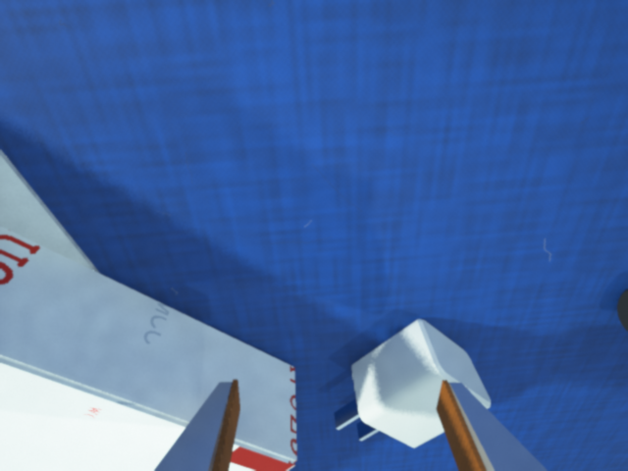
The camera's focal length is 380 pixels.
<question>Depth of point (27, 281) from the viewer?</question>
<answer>approx. 10 cm</answer>
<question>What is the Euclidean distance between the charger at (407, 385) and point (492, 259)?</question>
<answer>approx. 5 cm</answer>
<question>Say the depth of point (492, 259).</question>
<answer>approx. 12 cm</answer>
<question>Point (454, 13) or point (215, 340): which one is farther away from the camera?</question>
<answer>point (215, 340)</answer>
